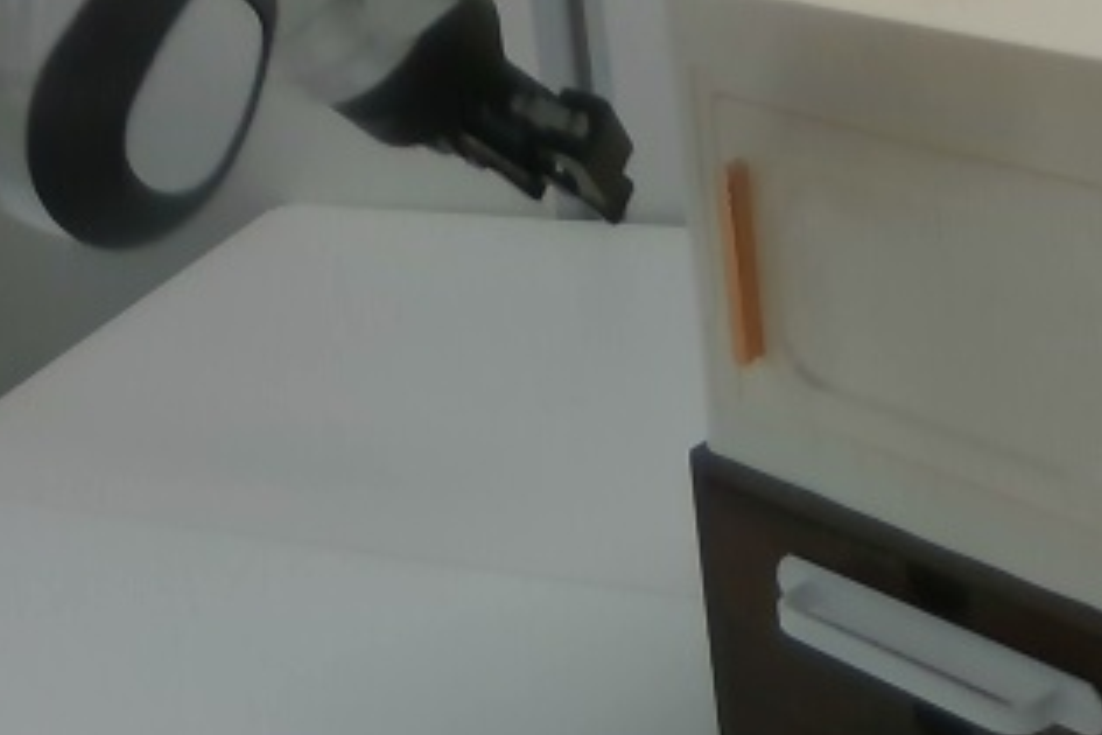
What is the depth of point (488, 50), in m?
0.841
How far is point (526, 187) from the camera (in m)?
0.980
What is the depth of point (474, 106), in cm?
84.8
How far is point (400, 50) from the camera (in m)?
0.797
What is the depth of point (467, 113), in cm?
84.8
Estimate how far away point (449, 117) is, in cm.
84.5
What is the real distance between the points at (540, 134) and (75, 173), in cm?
26.5
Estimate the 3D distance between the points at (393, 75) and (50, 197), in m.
0.170
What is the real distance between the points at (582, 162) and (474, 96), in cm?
5.3
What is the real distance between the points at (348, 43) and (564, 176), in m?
0.155
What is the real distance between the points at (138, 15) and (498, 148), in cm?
22.9
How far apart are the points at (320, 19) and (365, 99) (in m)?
0.061
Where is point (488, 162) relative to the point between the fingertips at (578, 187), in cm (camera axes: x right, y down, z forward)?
-4.1, -0.7, -1.6
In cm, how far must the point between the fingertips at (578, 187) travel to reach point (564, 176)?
6.4
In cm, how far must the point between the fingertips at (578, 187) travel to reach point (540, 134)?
7.0
